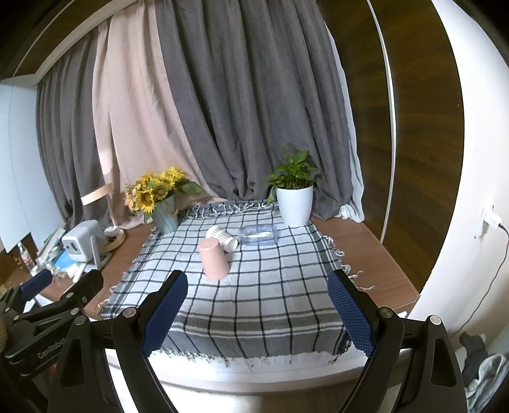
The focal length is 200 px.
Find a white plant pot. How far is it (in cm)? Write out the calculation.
Location: (296, 202)
Edge pixels: (279, 208), (312, 205)
Size in the image = √((312 - 279)² + (208 - 205)²) = 33 px
Real size ≈ 12.3 cm
Distance from the camera = focal length × real size / size in the image = 200 × 12.3 / 33 = 74.5 cm
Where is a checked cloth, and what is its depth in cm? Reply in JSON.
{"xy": [273, 306], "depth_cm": 42.5}
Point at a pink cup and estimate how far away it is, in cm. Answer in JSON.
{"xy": [214, 261], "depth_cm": 50.7}
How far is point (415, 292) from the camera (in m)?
0.360
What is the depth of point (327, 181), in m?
0.698
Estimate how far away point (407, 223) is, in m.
0.422
